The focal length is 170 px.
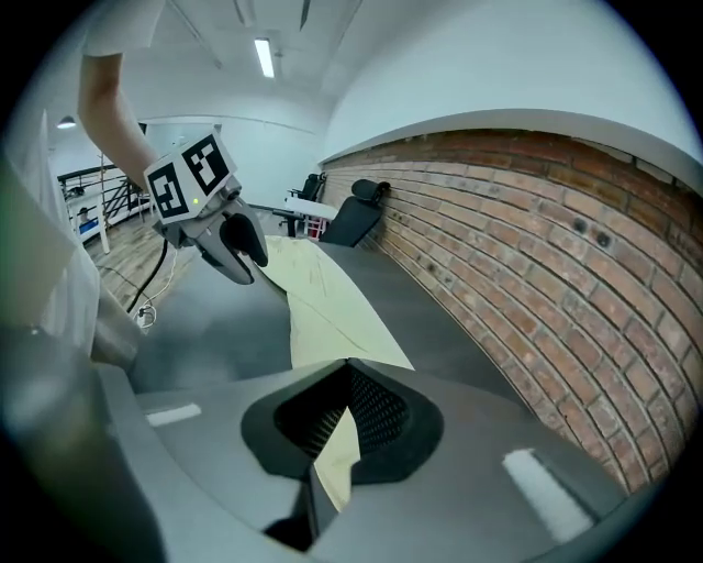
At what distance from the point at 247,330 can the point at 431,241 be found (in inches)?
27.67

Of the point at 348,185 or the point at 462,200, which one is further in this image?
the point at 348,185

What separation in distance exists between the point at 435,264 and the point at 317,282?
1.548 ft

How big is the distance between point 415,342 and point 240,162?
4498 millimetres

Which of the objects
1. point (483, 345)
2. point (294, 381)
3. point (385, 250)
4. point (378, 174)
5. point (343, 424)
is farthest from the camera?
point (378, 174)

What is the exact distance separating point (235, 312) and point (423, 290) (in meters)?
0.628

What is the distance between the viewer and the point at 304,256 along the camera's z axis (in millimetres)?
559

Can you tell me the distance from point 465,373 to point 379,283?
1.228ft

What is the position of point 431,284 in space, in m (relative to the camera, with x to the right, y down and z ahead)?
(0.331, 0.031, 0.635)

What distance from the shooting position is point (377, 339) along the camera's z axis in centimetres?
34.2

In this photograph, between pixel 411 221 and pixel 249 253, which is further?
pixel 411 221

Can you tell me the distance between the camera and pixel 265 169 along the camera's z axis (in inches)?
122.83

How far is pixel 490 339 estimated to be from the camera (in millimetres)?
392

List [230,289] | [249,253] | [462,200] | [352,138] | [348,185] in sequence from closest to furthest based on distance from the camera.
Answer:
[249,253] → [230,289] → [462,200] → [352,138] → [348,185]

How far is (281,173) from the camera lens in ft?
10.717

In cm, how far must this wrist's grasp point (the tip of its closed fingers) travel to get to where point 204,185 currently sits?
20.2

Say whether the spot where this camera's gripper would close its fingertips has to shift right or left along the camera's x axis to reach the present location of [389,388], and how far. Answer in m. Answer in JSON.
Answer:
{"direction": "right", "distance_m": 0.026}

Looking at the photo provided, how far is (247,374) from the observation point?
0.648 ft

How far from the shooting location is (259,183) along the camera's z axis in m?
3.234

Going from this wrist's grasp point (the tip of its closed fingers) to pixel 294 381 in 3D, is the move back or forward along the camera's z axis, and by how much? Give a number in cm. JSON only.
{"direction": "back", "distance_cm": 3.4}

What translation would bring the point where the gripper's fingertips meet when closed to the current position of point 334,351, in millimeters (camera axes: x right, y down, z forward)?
(-20, 80, 175)

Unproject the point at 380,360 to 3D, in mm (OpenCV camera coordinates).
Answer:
(59, 160, 295)

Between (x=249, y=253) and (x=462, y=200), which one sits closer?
(x=249, y=253)

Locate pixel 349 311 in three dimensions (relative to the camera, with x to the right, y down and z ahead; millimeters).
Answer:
(0, 84, 391)

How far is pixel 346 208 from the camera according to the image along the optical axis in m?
1.168

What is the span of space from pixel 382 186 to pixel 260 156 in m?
3.630

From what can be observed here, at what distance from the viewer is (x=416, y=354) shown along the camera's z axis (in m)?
0.336
